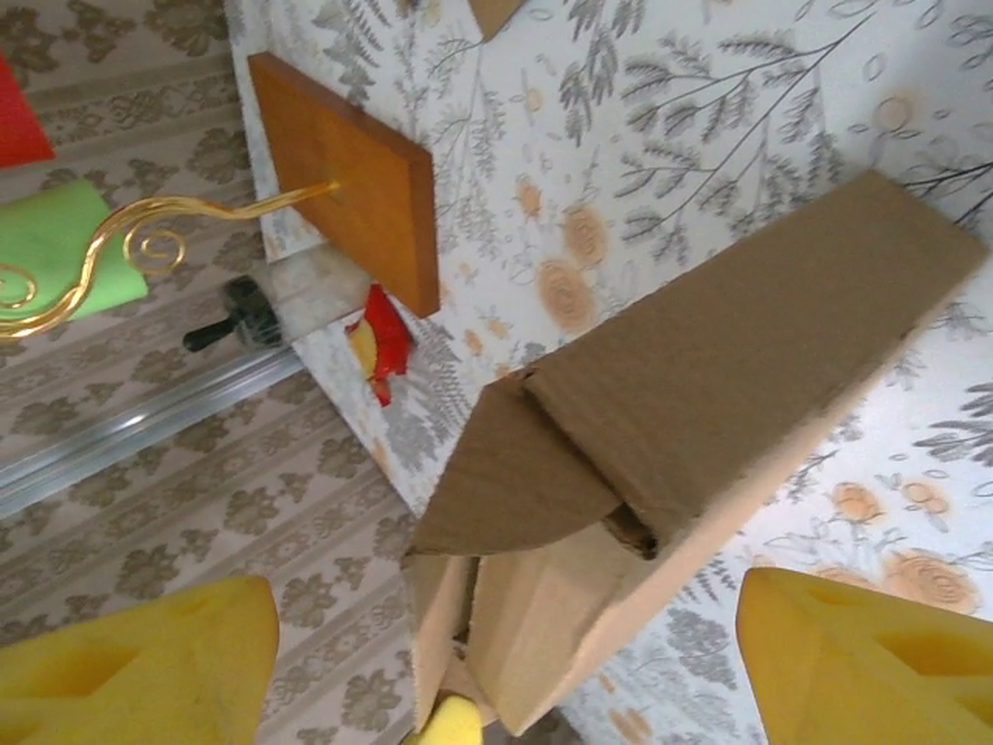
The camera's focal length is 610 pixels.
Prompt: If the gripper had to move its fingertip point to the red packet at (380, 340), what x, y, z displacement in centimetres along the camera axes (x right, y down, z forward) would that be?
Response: -9.8, -6.1, 39.5

